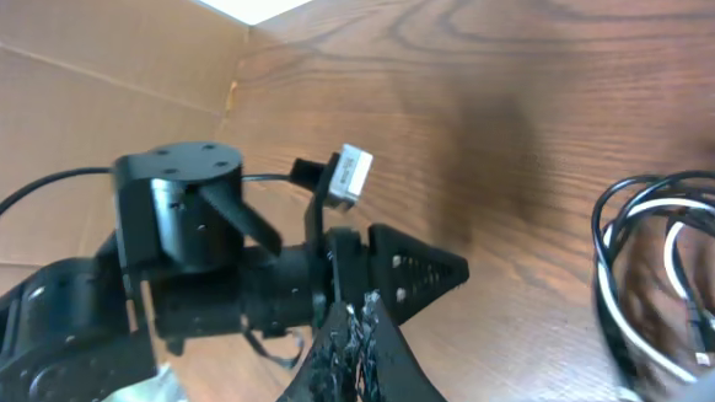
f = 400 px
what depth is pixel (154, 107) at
About 81.1 cm

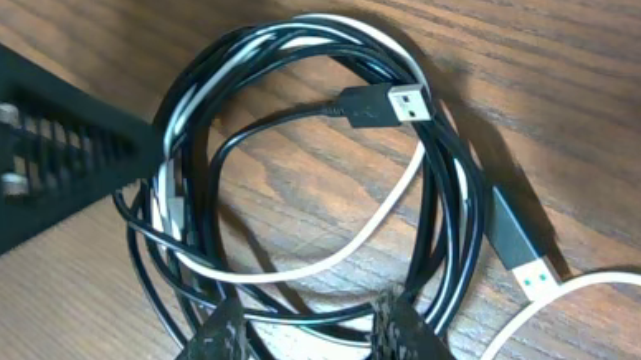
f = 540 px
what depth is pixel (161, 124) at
About 22.6 cm

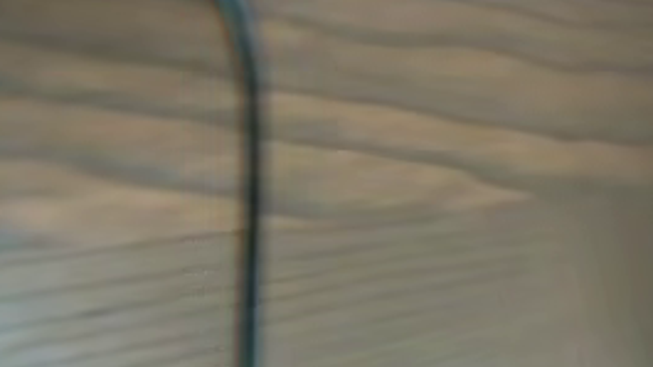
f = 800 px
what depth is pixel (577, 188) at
About 30.4 cm

